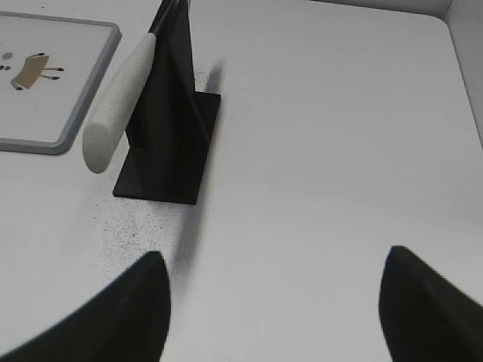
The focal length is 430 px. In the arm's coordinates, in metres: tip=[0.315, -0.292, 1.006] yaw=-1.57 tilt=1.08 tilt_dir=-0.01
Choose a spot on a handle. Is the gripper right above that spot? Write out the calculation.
Handle: at (104, 131)
Spot straight below the gripper: below the picture
Offset right in the picture ≈ -0.099 m
Offset up in the picture ≈ 0.133 m
Picture right, in the arm's axes = (cos(yaw), sin(yaw)) = (cos(-1.57), sin(-1.57)) = (0.001, -1.000)
Picture up, in the arm's axes = (-sin(yaw), cos(yaw)) = (1.000, 0.001)
Move = offset right × picture right + offset up × picture up = -0.099 × (0.001, -1.000) + 0.133 × (1.000, 0.001) = (0.133, 0.099) m
Target = tip + move = (0.315, -0.292) + (0.133, 0.099) = (0.448, -0.193) m
Distance to move = √(0.133² + 0.099²) = 0.166 m
Lined up (within 0.02 m)? 0.166 ≥ 0.02, so no
